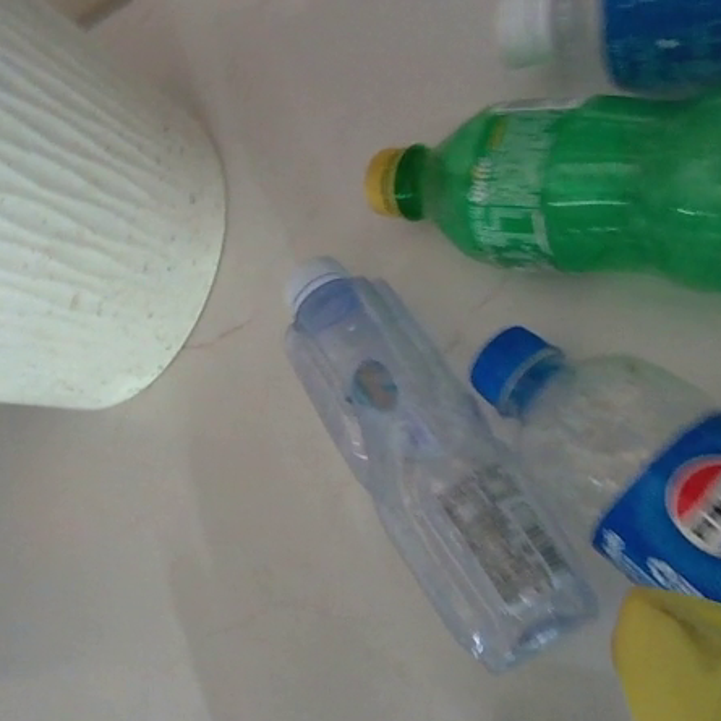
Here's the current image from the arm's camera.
Which side edge of the image, left or right, would the green bottle located at column 689, row 190 reach first if pushed sideways along the shortest route out?
Answer:
right
Name the side of the green bottle located at column 689, row 190 where the blue-labelled bottle located at column 483, row 551 isn't, left or right.
Answer:
right
If this image were shown on a transparent display and viewed from its back, is the white cap located at column 524, row 41 to the left or right of the Pepsi bottle located at column 678, row 494?
Answer:
right
If the Pepsi bottle located at column 678, row 494 and the blue-labelled bottle located at column 483, row 551 traded places, would the Pepsi bottle located at column 678, row 494 end up to the left or right of the blue-labelled bottle located at column 483, row 551?
Answer:
left
If the goal is to get the white cap located at column 524, row 41 nearer the photo's vertical midline, should I tap its right or left side?
Answer:
right
